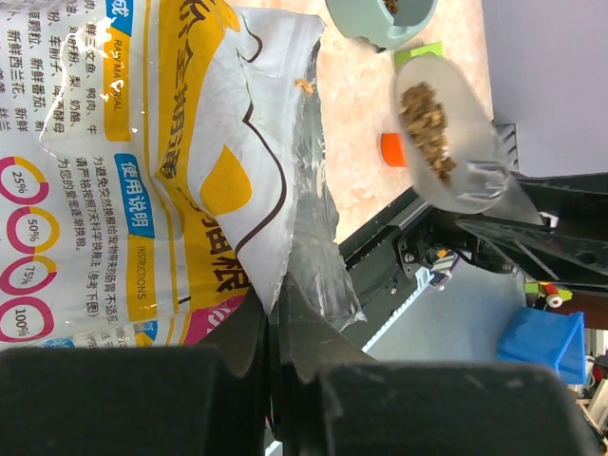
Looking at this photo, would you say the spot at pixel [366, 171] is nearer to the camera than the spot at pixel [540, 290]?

yes

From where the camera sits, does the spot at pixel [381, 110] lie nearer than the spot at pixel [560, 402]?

no

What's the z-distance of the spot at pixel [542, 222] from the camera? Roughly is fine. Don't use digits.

twelve inches

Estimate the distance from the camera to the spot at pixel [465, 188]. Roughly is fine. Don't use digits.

ten inches

